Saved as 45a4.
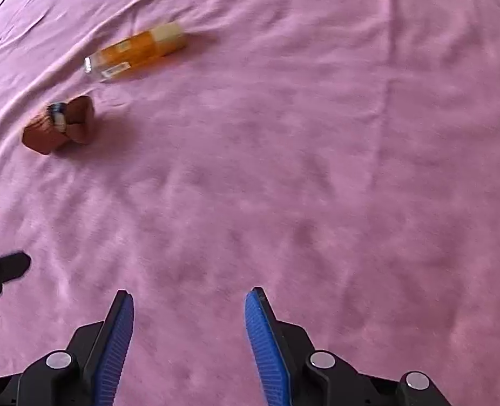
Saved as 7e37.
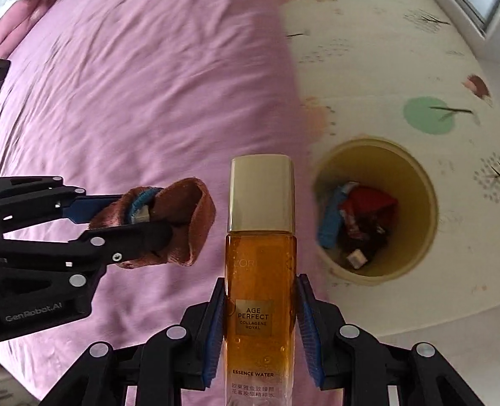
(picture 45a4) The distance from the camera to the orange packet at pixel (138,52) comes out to 340 mm.
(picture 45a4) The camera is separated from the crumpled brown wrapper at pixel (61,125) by 296 mm.
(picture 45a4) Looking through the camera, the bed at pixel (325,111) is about 314 mm away.
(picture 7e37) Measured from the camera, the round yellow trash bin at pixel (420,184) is 458 mm away.
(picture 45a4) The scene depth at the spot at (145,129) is 324 mm.
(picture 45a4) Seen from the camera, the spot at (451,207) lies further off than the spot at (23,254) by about 133 mm.
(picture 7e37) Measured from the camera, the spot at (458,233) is 615 mm away.
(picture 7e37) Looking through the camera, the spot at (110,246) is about 114 mm away.
